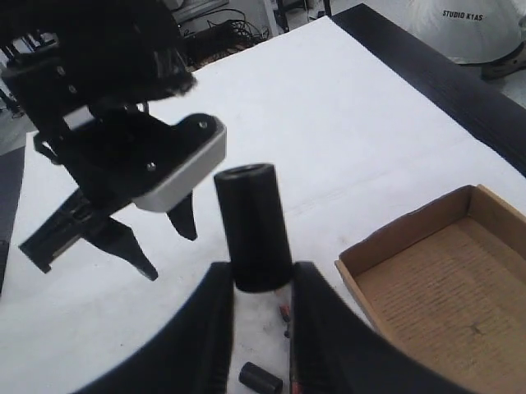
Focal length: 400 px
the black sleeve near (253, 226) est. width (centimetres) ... 1.7
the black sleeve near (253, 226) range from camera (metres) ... 0.111
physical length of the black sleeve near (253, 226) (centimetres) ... 3.6
